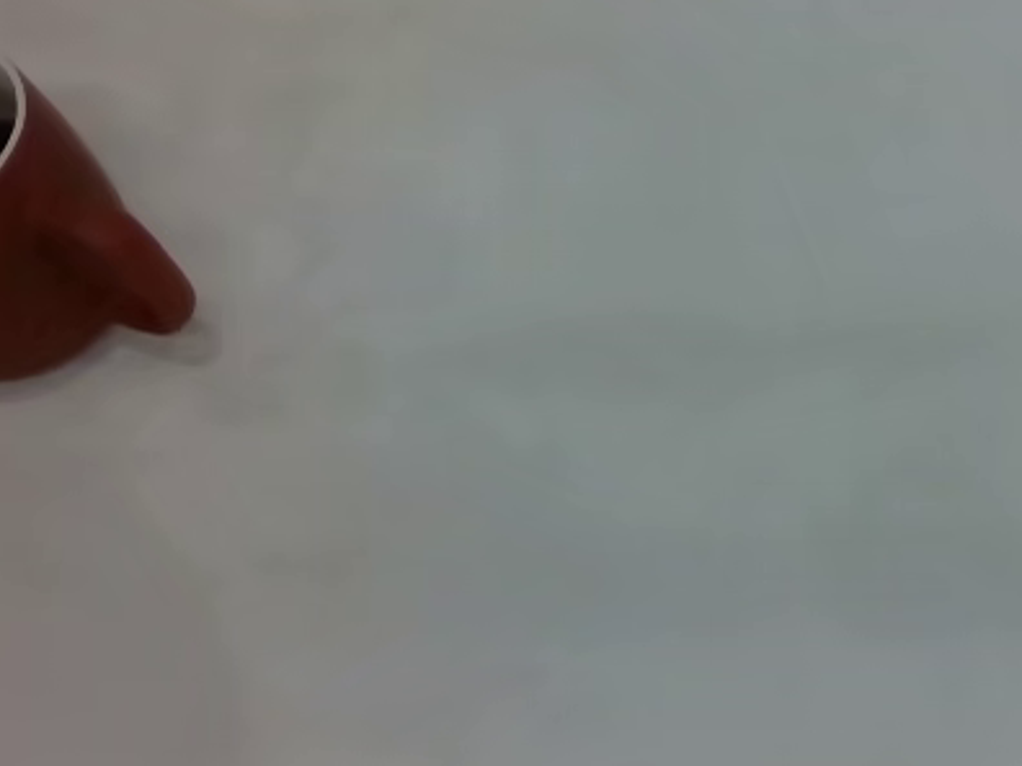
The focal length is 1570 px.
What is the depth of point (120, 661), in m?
0.50
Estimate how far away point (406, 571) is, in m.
0.52
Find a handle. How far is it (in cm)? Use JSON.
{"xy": [96, 235], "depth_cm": 49.3}
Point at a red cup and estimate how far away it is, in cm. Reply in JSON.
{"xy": [45, 261], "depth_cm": 49.7}
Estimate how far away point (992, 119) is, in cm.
61.2
